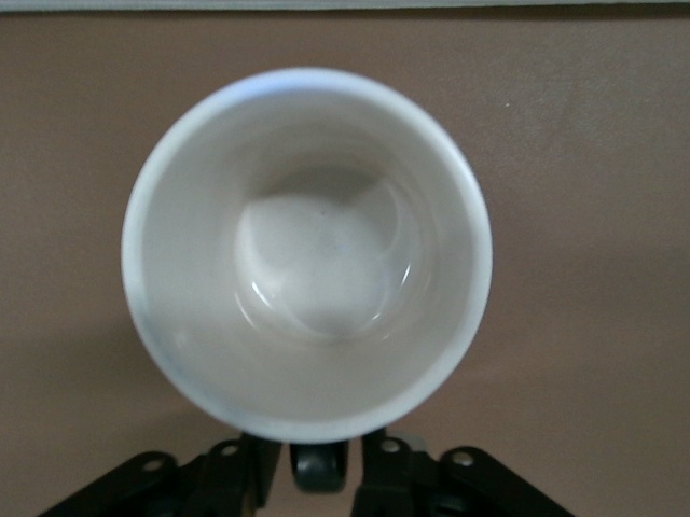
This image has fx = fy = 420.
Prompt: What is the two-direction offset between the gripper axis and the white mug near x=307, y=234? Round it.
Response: left: 1 centimetre / up: 7 centimetres

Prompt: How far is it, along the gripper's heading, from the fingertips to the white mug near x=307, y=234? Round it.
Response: about 3 centimetres

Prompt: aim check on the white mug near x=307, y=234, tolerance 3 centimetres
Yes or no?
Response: no

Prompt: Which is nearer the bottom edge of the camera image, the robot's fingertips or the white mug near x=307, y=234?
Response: the robot's fingertips

